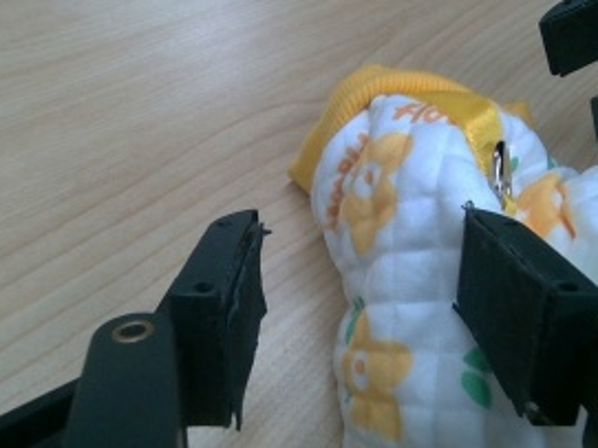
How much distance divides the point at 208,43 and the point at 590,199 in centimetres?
18.7

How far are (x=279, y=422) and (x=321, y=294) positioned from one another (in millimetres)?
45

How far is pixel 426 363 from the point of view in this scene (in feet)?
0.311

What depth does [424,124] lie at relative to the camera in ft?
0.368

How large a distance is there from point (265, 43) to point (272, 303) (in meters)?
0.138

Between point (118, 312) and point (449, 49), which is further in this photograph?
point (449, 49)

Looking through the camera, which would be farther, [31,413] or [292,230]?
[292,230]

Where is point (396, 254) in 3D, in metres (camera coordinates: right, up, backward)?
(0.021, -0.007, -0.103)

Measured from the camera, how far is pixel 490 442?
0.085 m

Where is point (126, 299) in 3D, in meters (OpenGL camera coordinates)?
(-0.057, -0.025, -0.161)

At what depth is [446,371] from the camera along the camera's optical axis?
9.2 centimetres

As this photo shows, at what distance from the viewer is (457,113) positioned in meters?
0.116

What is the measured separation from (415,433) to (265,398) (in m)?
0.056

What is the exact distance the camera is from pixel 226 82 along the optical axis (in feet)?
0.723

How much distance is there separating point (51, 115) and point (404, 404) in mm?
178

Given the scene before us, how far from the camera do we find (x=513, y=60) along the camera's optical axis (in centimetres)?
25.0

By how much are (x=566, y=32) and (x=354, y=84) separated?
8.0 cm

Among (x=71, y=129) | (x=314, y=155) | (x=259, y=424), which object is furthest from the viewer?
(x=71, y=129)

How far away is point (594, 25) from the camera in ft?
0.528

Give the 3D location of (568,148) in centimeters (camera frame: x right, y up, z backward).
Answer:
(12.5, 3.5, -21.9)

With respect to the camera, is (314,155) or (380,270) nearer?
(380,270)

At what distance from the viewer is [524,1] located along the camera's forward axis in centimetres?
28.3

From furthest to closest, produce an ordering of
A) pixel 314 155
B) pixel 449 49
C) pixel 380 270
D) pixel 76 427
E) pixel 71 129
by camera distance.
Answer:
pixel 449 49, pixel 71 129, pixel 314 155, pixel 380 270, pixel 76 427
